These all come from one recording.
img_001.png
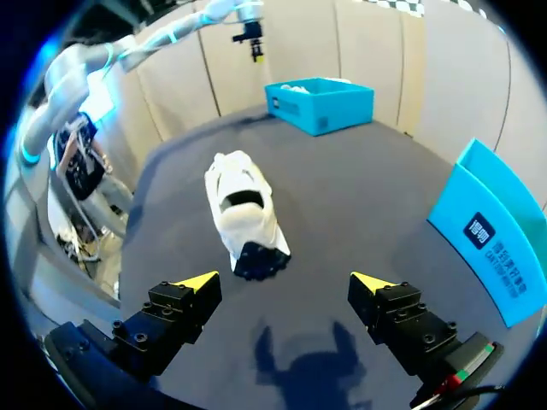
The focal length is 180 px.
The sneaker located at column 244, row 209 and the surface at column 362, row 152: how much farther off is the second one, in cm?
26 cm.
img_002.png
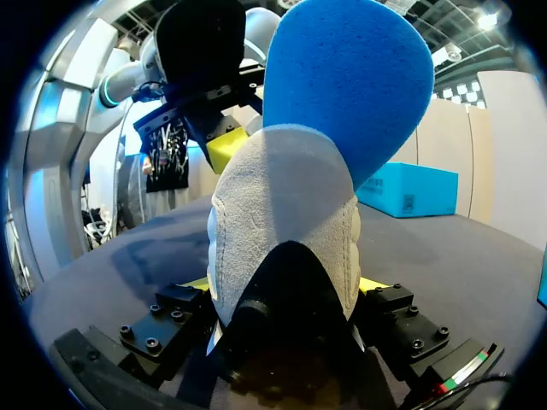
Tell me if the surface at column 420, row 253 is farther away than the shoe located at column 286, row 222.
Yes.
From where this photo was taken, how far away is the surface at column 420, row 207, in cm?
39 cm.
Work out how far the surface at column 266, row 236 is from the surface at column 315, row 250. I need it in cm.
2 cm.
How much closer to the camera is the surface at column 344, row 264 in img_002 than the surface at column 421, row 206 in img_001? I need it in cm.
24 cm.
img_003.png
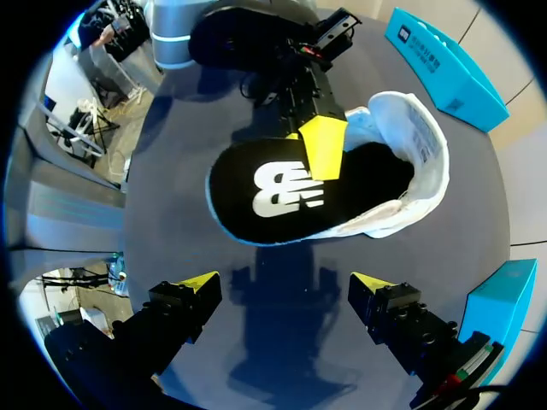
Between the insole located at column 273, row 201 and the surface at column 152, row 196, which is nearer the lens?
The insole located at column 273, row 201.
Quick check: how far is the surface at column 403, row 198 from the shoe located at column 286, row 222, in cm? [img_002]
44 cm.
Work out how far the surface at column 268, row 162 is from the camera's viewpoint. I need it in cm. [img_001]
46 cm.
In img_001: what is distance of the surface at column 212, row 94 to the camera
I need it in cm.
131 cm.
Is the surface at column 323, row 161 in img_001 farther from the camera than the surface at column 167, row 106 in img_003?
Yes.
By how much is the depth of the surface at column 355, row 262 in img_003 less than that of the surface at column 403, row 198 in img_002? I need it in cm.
18 cm.
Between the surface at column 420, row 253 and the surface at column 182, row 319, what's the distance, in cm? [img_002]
29 cm.
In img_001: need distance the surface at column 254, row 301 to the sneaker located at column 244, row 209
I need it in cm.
14 cm.
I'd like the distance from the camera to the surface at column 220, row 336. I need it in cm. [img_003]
19 cm.
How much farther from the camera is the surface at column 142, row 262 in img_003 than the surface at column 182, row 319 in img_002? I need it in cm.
16 cm.
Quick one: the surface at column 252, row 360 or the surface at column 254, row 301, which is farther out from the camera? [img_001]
The surface at column 254, row 301.
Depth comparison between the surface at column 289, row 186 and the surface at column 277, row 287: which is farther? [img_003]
The surface at column 277, row 287.
